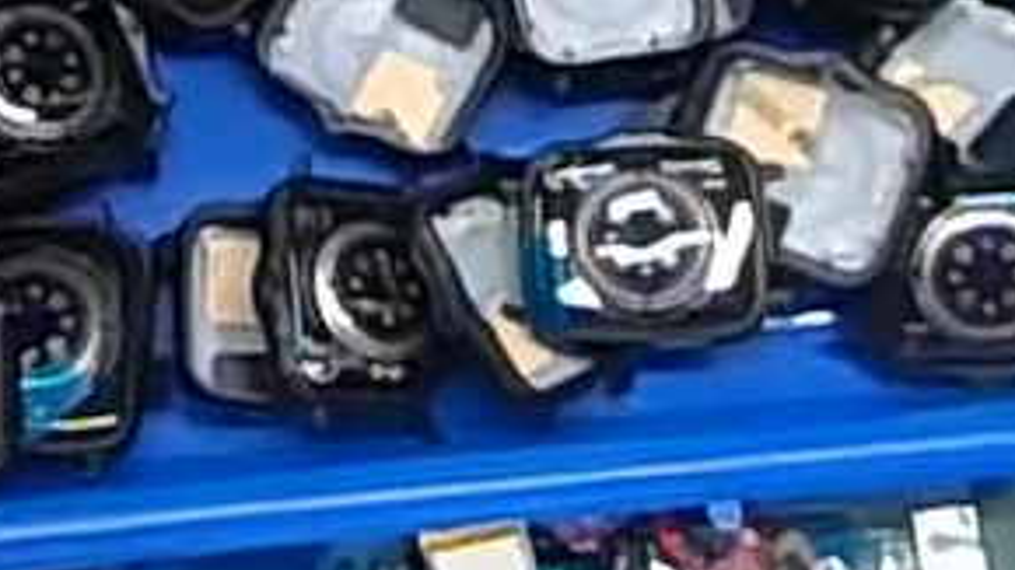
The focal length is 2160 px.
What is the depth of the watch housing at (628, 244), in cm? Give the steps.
Edges: (519, 242), (771, 242)
True size ≈ 4.4 cm
Size in the image = 771 - 519 = 252 px
Depth = focal length * true size / size in the image = 2160 * 4.4 / 252 = 37.7 cm
